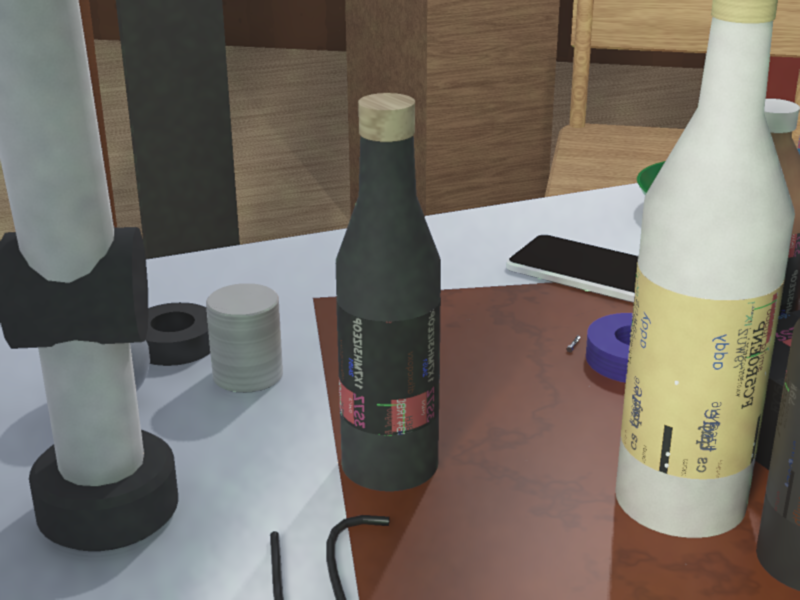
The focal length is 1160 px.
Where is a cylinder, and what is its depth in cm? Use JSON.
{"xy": [245, 337], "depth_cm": 77.3}
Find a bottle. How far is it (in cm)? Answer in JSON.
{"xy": [707, 295], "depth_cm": 58.5}
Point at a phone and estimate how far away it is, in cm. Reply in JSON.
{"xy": [577, 266], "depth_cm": 95.1}
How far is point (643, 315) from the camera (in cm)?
61.7
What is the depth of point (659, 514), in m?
0.652
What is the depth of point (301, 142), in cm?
338.7
